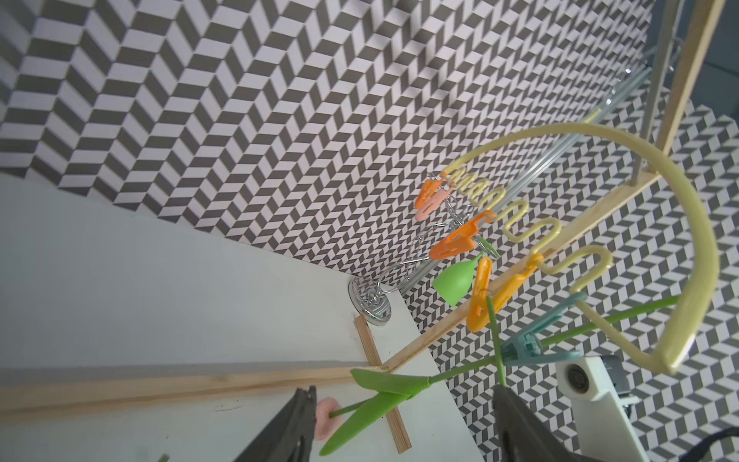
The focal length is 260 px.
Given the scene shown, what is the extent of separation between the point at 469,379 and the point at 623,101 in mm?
847

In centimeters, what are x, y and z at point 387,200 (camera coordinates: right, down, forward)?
(-0.6, -10.7, 62.5)

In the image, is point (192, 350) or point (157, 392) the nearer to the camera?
point (157, 392)

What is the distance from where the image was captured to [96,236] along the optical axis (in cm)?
33.1

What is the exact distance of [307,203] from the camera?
0.528 m

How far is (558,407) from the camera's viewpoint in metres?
0.648

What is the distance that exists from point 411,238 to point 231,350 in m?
0.534

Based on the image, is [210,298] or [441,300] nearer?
[210,298]

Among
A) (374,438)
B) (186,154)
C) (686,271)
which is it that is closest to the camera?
(186,154)

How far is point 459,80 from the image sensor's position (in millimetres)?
489

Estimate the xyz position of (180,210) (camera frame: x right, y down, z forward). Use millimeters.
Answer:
(-345, -57, 422)

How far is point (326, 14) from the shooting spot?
343 mm

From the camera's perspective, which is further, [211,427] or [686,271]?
[686,271]

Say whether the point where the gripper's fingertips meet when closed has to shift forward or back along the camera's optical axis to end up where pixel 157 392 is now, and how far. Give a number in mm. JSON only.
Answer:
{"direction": "forward", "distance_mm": 164}

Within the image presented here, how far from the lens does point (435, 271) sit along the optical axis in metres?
0.906

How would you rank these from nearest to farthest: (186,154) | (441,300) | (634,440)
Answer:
(634,440)
(186,154)
(441,300)

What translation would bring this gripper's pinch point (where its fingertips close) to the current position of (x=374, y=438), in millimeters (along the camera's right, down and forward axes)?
(-29, 264, 360)

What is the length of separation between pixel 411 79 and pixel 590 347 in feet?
2.318

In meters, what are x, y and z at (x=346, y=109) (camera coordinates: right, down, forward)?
(-0.073, -0.218, 0.436)

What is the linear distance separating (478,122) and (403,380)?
54.0 cm

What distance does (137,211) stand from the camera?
0.394 metres

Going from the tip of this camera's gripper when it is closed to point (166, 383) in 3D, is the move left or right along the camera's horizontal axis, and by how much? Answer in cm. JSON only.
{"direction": "left", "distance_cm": 23.0}

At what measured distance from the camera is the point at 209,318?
0.370 metres

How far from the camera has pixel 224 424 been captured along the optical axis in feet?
1.004

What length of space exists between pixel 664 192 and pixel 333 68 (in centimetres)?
80.2

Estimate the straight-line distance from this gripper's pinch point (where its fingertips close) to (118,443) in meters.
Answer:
0.311

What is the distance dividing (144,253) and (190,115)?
191mm
